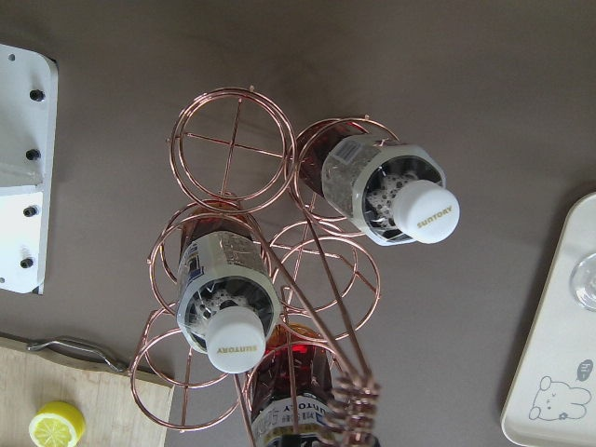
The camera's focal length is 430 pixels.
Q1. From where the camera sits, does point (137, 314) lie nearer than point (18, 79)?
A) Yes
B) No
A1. B

